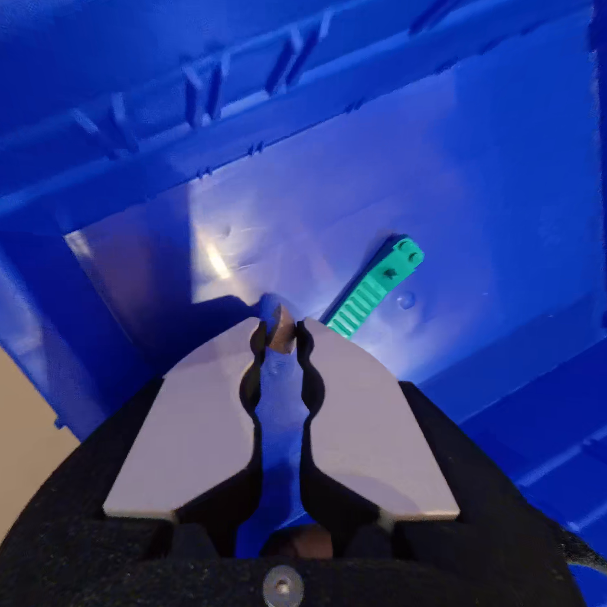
(1) Estimate depth: the spot at 329,433. (Unit: inches) Digits only.
Solution: 3.0
(2) How far back is the spot at 246,230 relative to the blue bin at 316,66, as seen by the camera in inches? Digits only.
Solution: 2.1
(3) I want to know how far the spot at 358,57 is from the blue bin at 316,66. (Unit: inches) Digits only.
Solution: 0.5
